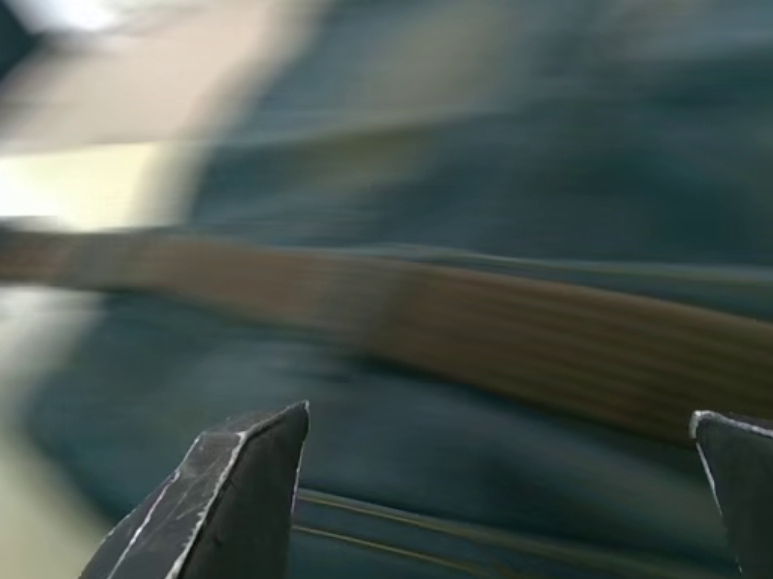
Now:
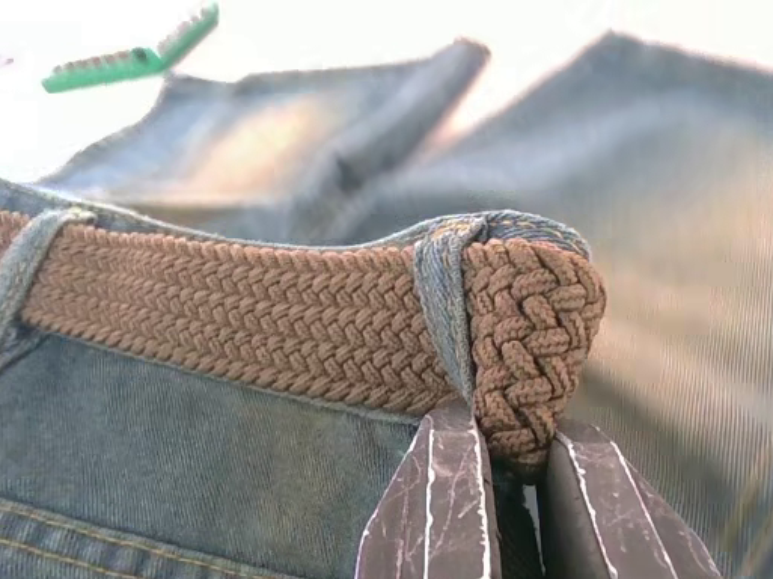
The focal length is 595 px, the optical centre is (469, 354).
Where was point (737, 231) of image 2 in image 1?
out of view
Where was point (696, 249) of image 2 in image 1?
out of view
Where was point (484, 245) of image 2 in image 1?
moved
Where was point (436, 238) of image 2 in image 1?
moved
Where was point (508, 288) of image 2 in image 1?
moved
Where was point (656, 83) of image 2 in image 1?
out of view
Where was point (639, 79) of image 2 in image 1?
out of view
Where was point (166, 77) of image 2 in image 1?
out of view
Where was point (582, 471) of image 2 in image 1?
on the gripper
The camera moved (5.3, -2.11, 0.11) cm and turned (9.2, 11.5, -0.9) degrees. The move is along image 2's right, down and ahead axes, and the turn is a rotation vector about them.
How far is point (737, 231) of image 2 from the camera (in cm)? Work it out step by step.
In image 1: out of view, so can't triangulate
Estimated depth ≈ 20.2 cm
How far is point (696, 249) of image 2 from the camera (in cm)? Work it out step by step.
In image 1: out of view, so can't triangulate
Estimated depth ≈ 20.1 cm
